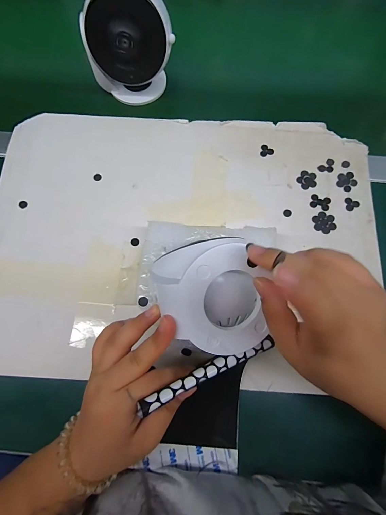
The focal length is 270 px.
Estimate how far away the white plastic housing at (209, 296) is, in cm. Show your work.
Edge pixels: (215, 238), (215, 356)
True size ≈ 9.3 cm
Apparent size = 356 - 238 = 118 px
Distance = focal length · true size / apparent size = 270 · 9.3 / 118 = 21.3 cm
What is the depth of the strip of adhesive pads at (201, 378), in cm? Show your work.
Edge pixels: (137, 410), (271, 337)
True size ≈ 11.8 cm
Apparent size = √((271 - 137)² + (410 - 337)²) = 153 px
Distance = focal length · true size / apparent size = 270 · 11.8 / 153 = 20.8 cm
